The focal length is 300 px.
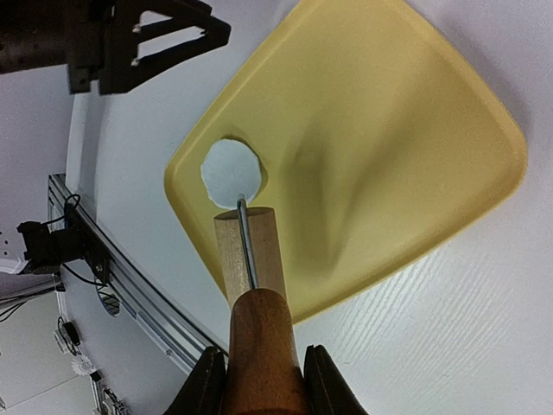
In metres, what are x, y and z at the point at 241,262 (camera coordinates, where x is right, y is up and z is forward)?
(-0.016, -0.030, 0.163)

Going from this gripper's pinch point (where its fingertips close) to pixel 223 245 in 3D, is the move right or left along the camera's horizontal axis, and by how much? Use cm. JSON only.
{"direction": "left", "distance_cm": 3.0}

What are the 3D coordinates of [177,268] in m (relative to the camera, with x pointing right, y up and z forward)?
(-0.122, -0.079, 0.372)

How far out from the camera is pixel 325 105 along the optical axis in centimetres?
23.2

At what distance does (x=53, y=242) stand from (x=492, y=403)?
657 millimetres

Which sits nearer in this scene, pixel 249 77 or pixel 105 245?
pixel 249 77

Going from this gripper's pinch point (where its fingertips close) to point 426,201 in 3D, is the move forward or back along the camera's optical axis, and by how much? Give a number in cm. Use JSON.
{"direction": "forward", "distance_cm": 10.7}

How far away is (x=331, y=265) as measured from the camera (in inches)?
9.89

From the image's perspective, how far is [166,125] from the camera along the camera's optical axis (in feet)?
1.127

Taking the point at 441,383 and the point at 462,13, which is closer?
the point at 462,13

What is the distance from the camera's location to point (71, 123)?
0.522 meters

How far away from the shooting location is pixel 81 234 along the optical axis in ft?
1.607

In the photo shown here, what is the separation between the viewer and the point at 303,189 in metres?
0.254

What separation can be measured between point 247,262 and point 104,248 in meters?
0.417

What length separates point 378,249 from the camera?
8.92 inches

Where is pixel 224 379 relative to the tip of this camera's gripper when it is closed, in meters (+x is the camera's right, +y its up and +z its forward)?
(-0.015, 0.005, -0.023)

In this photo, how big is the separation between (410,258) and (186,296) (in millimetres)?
284

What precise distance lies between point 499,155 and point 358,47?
0.445 ft

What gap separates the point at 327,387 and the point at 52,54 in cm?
20.4

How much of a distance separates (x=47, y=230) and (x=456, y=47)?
0.620 meters

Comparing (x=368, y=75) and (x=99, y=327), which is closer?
(x=368, y=75)

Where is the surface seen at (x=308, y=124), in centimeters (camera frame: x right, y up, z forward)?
(3.1, 7.1, 24.3)

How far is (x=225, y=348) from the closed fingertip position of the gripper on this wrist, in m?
0.292

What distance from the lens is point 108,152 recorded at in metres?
0.434

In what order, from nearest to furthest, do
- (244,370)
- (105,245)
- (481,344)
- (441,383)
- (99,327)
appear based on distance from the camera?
(244,370), (481,344), (441,383), (105,245), (99,327)

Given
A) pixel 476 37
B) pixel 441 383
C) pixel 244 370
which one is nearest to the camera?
pixel 244 370

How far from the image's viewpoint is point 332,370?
0.076m
